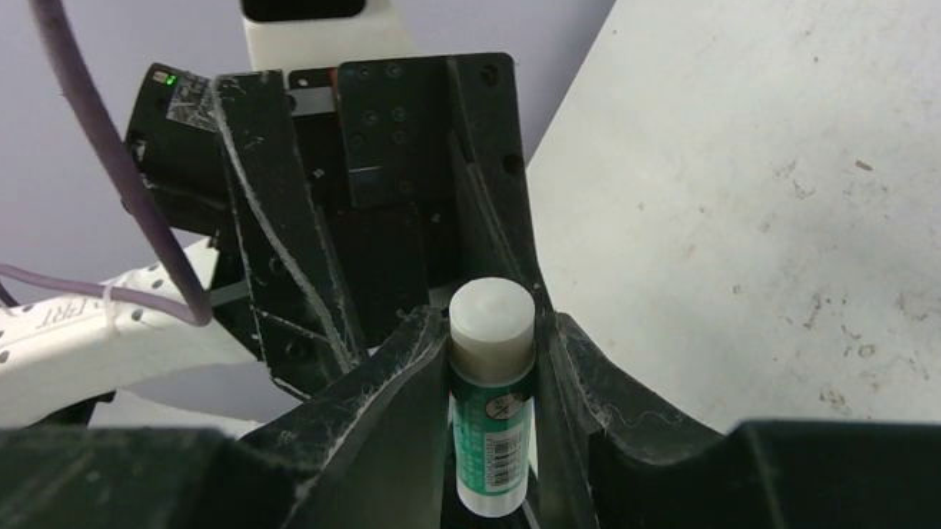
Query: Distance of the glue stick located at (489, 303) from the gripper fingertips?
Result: About 2.3 cm.
